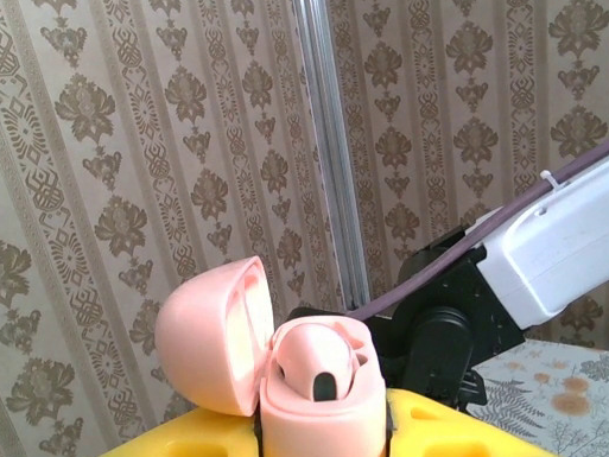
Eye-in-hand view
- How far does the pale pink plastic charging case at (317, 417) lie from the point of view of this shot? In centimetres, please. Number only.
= 6.3
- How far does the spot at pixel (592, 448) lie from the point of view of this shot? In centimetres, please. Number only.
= 46.9
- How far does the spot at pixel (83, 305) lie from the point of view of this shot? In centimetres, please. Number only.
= 51.7
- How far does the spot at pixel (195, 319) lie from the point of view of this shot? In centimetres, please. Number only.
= 6.9
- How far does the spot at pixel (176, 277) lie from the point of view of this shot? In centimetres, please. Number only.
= 61.4
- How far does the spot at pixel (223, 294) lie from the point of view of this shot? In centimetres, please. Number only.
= 7.2
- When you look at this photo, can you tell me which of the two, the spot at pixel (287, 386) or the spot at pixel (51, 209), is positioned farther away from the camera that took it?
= spot at pixel (51, 209)
